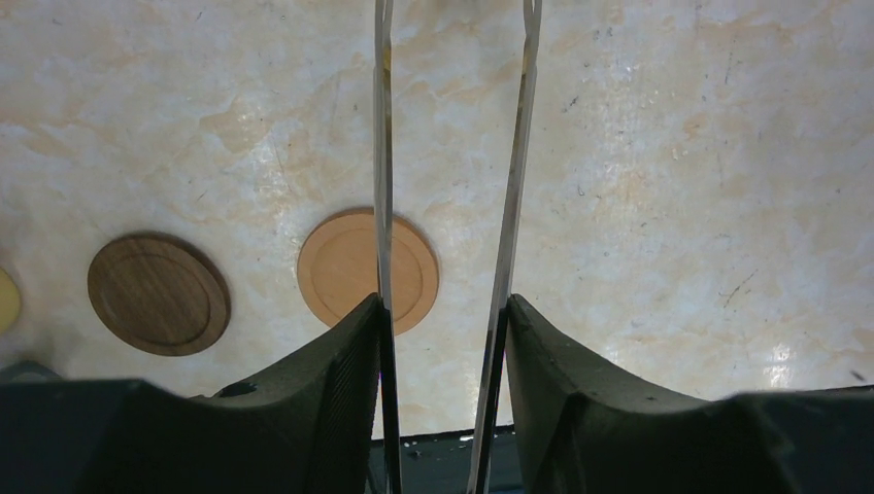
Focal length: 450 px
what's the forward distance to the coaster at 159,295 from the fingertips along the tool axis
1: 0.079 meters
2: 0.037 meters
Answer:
1
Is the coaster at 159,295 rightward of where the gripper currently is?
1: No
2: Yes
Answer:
1
